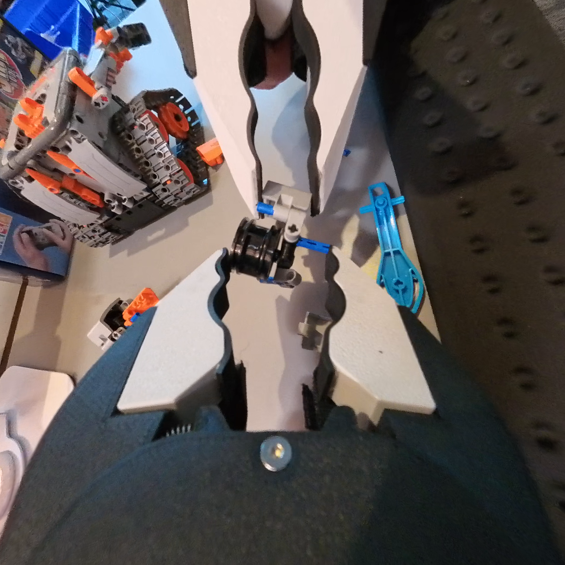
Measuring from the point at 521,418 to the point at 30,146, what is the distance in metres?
0.33

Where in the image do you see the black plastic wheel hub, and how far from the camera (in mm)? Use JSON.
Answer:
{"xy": [254, 251], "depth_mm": 122}

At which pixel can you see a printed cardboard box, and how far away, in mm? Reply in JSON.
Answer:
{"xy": [23, 244], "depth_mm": 292}

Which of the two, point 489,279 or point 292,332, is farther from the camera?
point 292,332

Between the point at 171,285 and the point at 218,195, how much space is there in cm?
10.1

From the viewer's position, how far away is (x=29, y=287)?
0.36m

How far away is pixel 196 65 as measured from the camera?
10.2cm

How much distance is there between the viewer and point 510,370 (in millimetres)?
120

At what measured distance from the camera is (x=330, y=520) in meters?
0.04

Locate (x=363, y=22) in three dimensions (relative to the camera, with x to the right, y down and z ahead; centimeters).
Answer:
(3.3, -10.6, 10.1)

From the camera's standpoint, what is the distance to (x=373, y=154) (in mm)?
195

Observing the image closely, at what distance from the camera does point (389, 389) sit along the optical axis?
0.07 m

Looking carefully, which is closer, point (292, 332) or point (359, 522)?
point (359, 522)

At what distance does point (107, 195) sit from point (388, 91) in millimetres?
260

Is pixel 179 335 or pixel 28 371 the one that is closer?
pixel 179 335

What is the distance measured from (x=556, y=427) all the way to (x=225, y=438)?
5.53 inches

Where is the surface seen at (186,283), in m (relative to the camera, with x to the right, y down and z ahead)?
(-0.039, 0.000, 0.102)

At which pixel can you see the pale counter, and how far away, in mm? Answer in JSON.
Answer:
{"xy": [178, 234], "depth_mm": 263}

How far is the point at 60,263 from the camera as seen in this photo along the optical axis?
1.070 ft

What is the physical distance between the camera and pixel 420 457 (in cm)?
5.0
